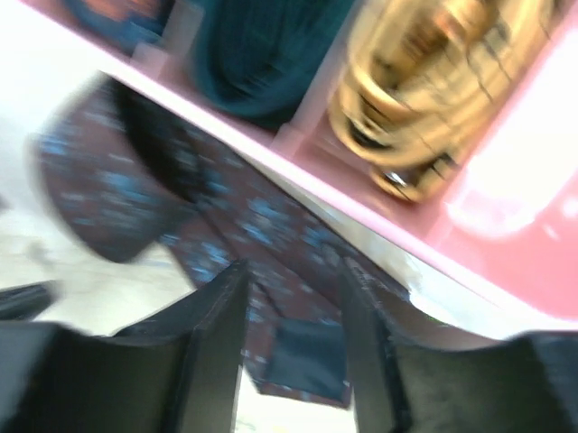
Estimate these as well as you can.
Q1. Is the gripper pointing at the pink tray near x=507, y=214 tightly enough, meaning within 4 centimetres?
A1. No.

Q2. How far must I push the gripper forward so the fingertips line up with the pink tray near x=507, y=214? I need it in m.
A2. Around 0.03 metres forward.

